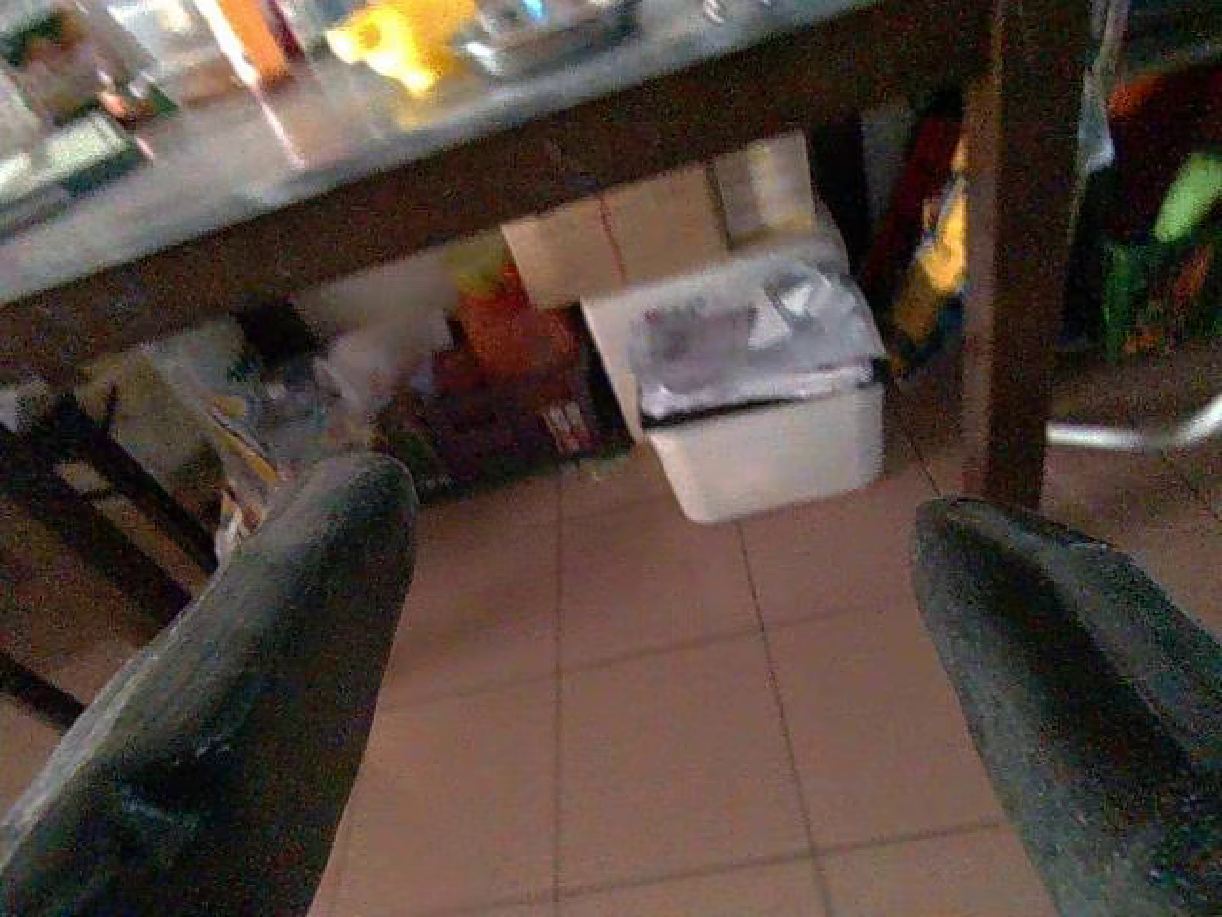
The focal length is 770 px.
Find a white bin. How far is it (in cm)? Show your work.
Position in the image: (753, 459)
Opposite edges: (669, 478), (880, 434)
Size in the image = sqrt((880 - 669)^2 + (478 - 434)^2) = 216 px
Actual size ≈ 29.1 cm
Depth = focal length * actual size / size in the image = 770 * 29.1 / 216 = 103.7 cm
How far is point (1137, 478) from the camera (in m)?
0.981
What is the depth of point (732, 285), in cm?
109.2
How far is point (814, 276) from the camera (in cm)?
103.2
